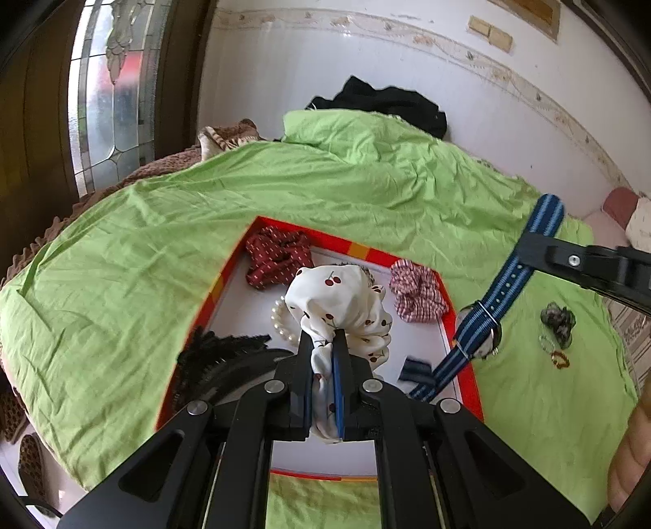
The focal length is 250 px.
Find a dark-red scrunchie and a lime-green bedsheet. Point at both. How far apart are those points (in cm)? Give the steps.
Dark-red scrunchie: at (279, 252), depth ≈ 25.6 cm
Lime-green bedsheet: at (150, 250), depth ≈ 24.0 cm
Difference across the image ≈ 15.6 cm
Depth difference = 25.6 - 24.0 = 1.6 cm
Straight-line distance = sqrt(difference across the image^2 + depth difference^2) = sqrt(15.6^2 + 1.6^2) = 15.7 cm
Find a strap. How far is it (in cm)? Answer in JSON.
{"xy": [503, 287], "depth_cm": 11.7}
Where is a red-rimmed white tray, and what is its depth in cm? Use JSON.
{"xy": [247, 307], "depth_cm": 23.1}
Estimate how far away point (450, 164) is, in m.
0.526
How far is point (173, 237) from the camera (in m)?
0.266
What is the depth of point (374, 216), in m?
0.459
